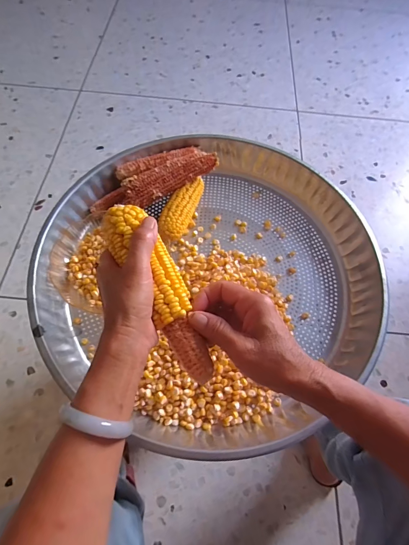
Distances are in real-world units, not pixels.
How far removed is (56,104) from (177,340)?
1287 mm

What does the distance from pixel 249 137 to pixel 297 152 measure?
19.3cm

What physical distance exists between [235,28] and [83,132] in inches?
39.73

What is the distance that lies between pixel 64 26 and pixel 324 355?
1.84 meters

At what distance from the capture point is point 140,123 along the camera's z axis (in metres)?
1.14

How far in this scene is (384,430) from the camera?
24.0 cm

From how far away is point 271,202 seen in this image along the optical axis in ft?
1.84

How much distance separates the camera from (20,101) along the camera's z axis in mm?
1191

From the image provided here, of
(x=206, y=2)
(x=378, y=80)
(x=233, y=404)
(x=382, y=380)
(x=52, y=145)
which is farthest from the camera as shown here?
(x=206, y=2)

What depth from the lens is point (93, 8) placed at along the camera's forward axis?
60.21 inches

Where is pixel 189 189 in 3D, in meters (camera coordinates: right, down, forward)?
(-0.026, -0.140, 0.504)

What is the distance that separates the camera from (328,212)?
0.52 metres

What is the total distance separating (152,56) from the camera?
1.35m

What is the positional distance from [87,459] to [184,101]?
130.1 cm

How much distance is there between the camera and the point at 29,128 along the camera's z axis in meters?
1.10

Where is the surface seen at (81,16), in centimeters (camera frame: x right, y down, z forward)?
(-61.3, -127.9, 148.4)

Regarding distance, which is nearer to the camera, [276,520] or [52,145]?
[276,520]

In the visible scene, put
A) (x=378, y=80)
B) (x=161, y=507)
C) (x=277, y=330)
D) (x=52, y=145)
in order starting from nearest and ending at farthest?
(x=277, y=330)
(x=161, y=507)
(x=52, y=145)
(x=378, y=80)

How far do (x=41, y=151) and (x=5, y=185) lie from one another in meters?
0.17

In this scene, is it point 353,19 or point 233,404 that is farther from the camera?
point 353,19

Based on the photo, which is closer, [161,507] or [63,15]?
[161,507]

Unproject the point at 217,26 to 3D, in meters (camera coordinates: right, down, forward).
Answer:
(0.065, -1.246, 1.510)

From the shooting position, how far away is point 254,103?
4.069ft
